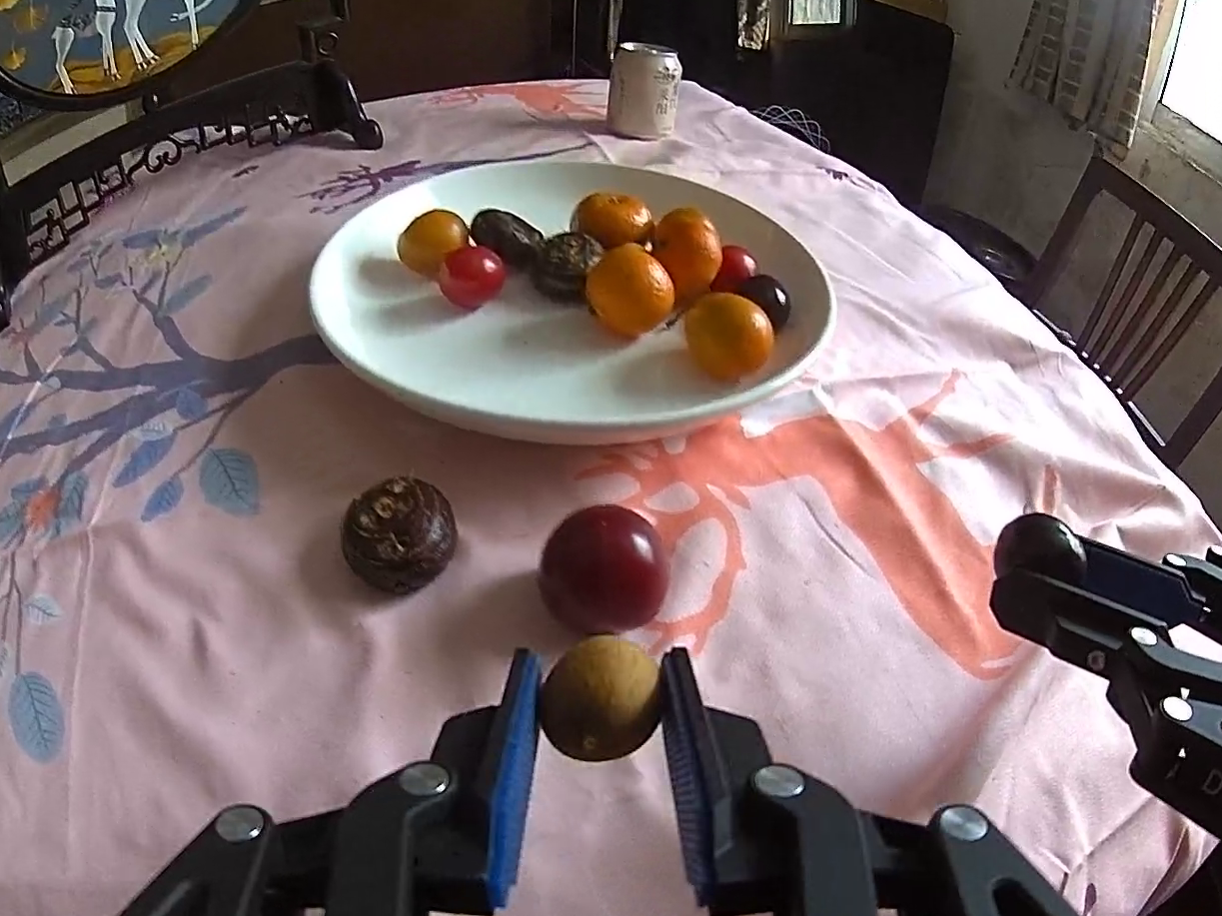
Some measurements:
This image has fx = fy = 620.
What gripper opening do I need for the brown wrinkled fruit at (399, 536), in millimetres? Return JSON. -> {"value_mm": 40}
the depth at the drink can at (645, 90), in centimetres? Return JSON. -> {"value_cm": 46}
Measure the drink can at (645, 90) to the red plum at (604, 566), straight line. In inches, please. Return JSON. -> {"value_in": 19}
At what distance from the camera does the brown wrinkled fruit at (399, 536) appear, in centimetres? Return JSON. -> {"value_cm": 19}
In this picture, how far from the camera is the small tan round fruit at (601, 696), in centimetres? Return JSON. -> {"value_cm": 11}
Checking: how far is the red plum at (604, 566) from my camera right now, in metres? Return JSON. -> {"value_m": 0.17}
